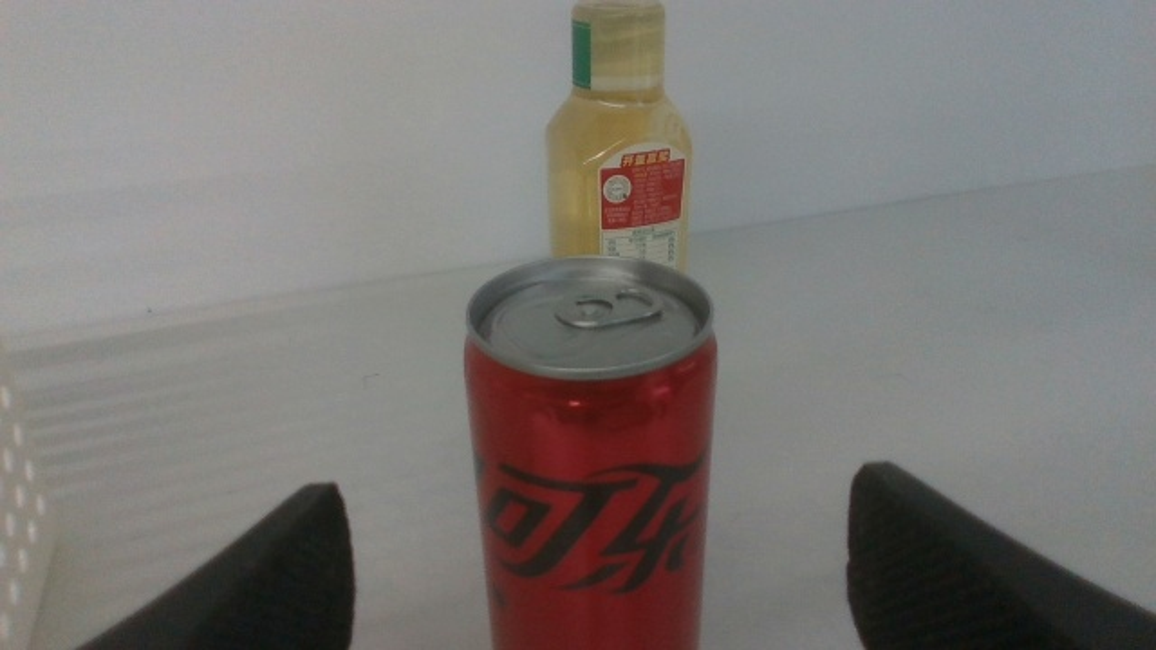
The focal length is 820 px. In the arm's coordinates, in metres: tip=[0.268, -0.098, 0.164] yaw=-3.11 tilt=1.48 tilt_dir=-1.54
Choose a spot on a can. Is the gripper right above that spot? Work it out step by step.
Can: pixel (591, 450)
Spot straight below the gripper: below the image
Offset right in the image ≈ -0.001 m
Offset up in the image ≈ 0.043 m
Image right, in the arm's axes = (cos(yaw), sin(yaw)) = (cos(-3.11), sin(-3.11)) = (-1.000, -0.032)
Image up, in the arm's axes = (-sin(yaw), cos(yaw)) = (0.032, -1.000)
Move = offset right * image right + offset up * image up = -0.001 * (-1.000, -0.032) + 0.043 * (0.032, -1.000) = (0.002, -0.043) m
Goal = tip + move = (0.268, -0.098) + (0.002, -0.043) = (0.270, -0.141) m
Distance to move = sqrt(0.002^2 + (-0.043)^2) = 0.043 m
Lined up (within 0.02 m)? 0.043 >= 0.02, so no
